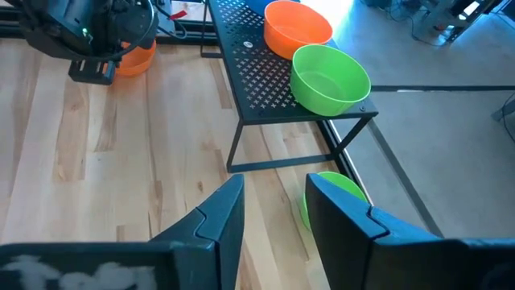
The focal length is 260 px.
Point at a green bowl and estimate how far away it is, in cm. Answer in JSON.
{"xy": [330, 80], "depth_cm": 42.5}
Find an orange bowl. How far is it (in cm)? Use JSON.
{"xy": [298, 27], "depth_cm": 46.5}
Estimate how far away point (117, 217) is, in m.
0.380
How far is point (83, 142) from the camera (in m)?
0.429
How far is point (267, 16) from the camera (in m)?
0.419
